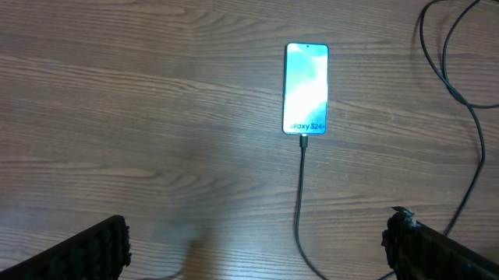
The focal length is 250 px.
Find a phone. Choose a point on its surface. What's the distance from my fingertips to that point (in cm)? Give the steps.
Where the fingertips would meet: pixel (247, 229), depth: about 9.5 cm
Phone: pixel (307, 55), depth: about 43.7 cm
Ahead = object depth - fingertip depth = 43.7 - 9.5 = 34.2 cm
Right of the fingertips: about 10.0 cm
Down from the fingertips: about -18.1 cm
Distance = sqrt(ahead^2 + right^2 + down^2) = sqrt(34.2^2 + 10.0^2 + (-18.1)^2) = 40.0 cm
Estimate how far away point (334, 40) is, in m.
0.449
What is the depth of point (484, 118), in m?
0.469
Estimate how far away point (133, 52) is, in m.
0.427
